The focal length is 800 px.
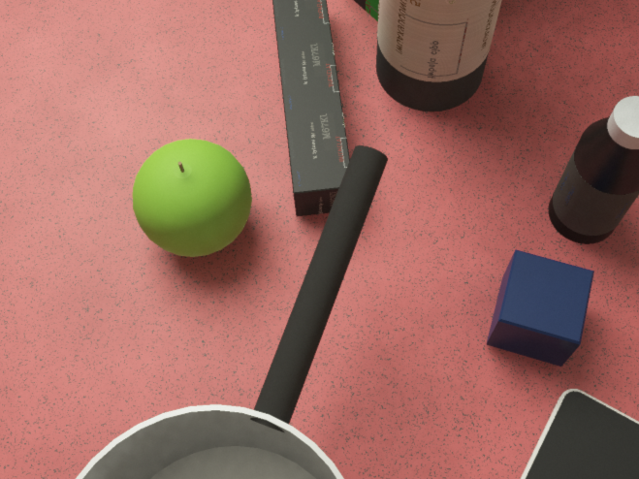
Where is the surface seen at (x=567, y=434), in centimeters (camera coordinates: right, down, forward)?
(16.0, 12.6, 51.7)

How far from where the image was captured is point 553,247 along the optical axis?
0.581 meters

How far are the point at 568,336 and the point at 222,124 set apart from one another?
0.310 meters

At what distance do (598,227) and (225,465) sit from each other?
301mm

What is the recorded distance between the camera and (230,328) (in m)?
0.563

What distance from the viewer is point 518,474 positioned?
0.515 m

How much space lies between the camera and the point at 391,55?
596 millimetres

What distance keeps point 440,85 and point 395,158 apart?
0.065 meters

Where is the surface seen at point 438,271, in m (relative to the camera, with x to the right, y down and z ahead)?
(0.086, 0.023, 0.576)

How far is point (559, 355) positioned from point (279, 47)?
1.015 feet

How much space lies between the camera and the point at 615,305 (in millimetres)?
561

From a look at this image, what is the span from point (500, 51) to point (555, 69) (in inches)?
1.82

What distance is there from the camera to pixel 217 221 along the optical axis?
0.534 meters

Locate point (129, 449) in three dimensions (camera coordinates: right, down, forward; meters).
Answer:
(-0.107, 0.119, 0.456)

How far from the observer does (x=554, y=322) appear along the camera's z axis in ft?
1.650

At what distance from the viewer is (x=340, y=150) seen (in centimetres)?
57.8

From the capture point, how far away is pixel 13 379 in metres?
0.553
